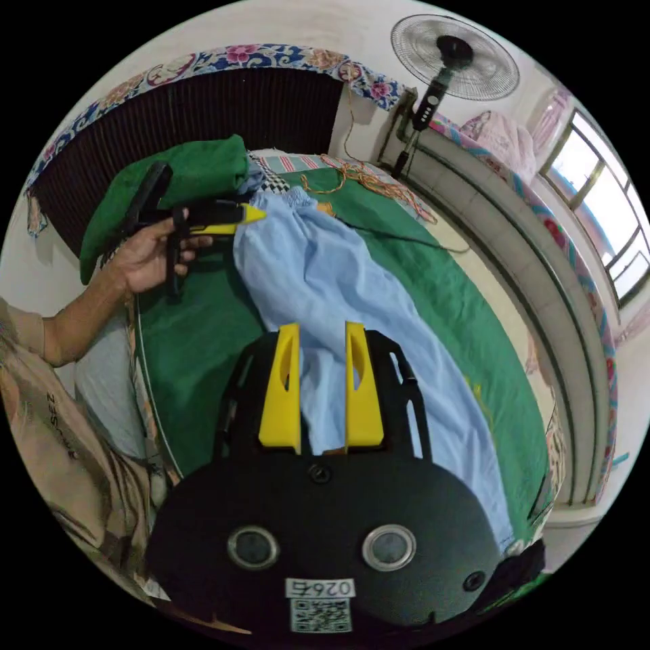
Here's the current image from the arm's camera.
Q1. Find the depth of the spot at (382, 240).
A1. 51.6 cm

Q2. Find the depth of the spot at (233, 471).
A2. 4.4 cm

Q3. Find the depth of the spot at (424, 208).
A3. 69.8 cm

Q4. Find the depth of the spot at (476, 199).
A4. 81.0 cm

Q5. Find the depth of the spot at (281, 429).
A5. 6.4 cm

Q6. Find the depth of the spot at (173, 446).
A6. 21.4 cm

